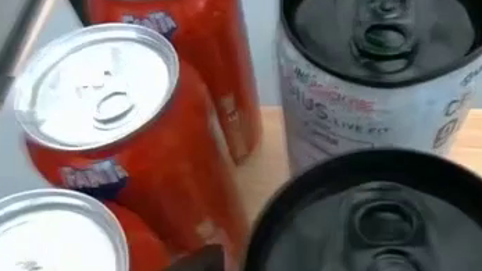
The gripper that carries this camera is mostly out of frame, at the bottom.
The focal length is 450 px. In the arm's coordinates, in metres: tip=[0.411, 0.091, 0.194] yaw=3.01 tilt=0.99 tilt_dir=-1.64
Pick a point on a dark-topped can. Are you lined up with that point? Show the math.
Dark-topped can: at (385, 34)
Spot straight below the gripper: (349, 261)
Offset right in the image ≈ 0.012 m
Offset up in the image ≈ 0.047 m
Image right, in the arm's axes = (cos(yaw), sin(yaw)) = (cos(3.01), sin(3.01)) = (-0.991, 0.131)
Image up, in the arm's axes = (-sin(yaw), cos(yaw)) = (-0.131, -0.991)
Move = offset right * image right + offset up * image up = 0.012 * (-0.991, 0.131) + 0.047 * (-0.131, -0.991) = (-0.018, -0.045) m
New position = tip + move = (0.411, 0.091) + (-0.018, -0.045) = (0.393, 0.046) m
Distance to move = sqrt((-0.018)^2 + (-0.045)^2) = 0.048 m
Lined up (within 0.02 m)? 0.048 >= 0.02, so no
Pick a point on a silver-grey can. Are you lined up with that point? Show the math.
Silver-grey can: at (28, 267)
Spot straight below the gripper: (349, 261)
Offset right in the image ≈ -0.085 m
Offset up in the image ≈ 0.003 m
Image right, in the arm's axes = (cos(yaw), sin(yaw)) = (cos(3.01), sin(3.01)) = (-0.991, 0.131)
Image up, in the arm's axes = (-sin(yaw), cos(yaw)) = (-0.131, -0.991)
Move = offset right * image right + offset up * image up = -0.085 * (-0.991, 0.131) + 0.003 * (-0.131, -0.991) = (0.084, -0.014) m
New position = tip + move = (0.411, 0.091) + (0.084, -0.014) = (0.495, 0.077) m
Distance to move = sqrt(0.084^2 + (-0.014)^2) = 0.085 m
Lined up (within 0.02 m)? 0.085 >= 0.02, so no
